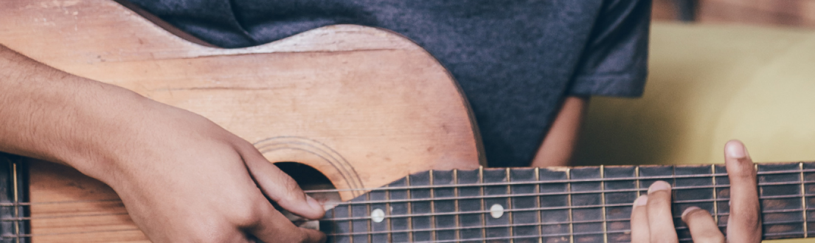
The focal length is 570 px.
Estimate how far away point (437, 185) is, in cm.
38.3
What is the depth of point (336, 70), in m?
0.39
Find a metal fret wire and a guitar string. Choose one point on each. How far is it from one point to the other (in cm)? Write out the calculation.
Metal fret wire: at (803, 200), depth ≈ 40.0 cm
Guitar string: at (505, 226), depth ≈ 38.9 cm
Offset across the image ≈ 21.3 cm
Depth offset = 40.0 − 38.9 = 1.1 cm
Distance = √(offset across the image² + depth offset²) = √(21.3² + 1.1²) = 21.3 cm
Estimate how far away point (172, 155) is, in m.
0.34
